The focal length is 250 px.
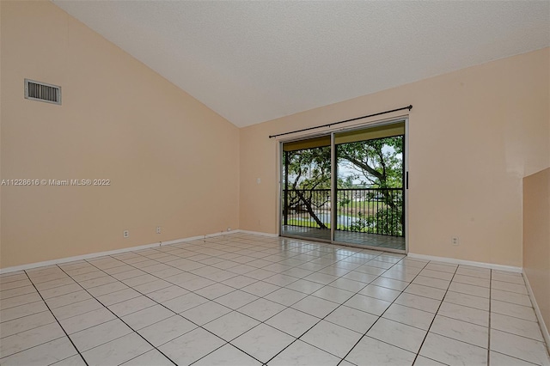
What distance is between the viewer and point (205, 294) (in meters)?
2.44

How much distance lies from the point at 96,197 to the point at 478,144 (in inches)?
216

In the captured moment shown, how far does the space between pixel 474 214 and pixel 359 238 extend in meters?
2.18

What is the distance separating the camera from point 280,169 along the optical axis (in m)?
5.57

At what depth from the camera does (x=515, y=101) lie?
306cm

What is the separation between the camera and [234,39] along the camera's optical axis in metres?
3.54

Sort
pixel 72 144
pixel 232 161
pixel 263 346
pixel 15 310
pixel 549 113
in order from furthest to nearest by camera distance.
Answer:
pixel 232 161
pixel 72 144
pixel 549 113
pixel 15 310
pixel 263 346

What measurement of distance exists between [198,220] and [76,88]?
3.00 metres

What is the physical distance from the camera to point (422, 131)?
3707mm

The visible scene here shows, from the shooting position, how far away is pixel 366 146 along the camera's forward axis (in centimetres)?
512

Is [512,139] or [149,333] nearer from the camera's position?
[149,333]

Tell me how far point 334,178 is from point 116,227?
388 centimetres

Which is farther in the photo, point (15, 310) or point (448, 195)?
point (448, 195)

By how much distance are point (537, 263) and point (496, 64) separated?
2503 mm

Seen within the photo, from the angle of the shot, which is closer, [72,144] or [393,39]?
[393,39]

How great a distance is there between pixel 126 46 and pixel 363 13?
12.0 feet

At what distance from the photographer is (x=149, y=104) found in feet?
14.8

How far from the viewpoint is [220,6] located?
3051mm

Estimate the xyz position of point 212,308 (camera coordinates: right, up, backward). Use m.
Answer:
(-0.53, -1.07, -2.15)

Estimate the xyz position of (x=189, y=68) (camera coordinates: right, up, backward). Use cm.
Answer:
(-150, 201, -439)

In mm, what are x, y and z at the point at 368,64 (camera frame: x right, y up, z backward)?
(1324, 1690, -3553)

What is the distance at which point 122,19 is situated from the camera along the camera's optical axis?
3553 millimetres

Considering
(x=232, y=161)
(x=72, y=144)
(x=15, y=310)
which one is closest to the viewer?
(x=15, y=310)
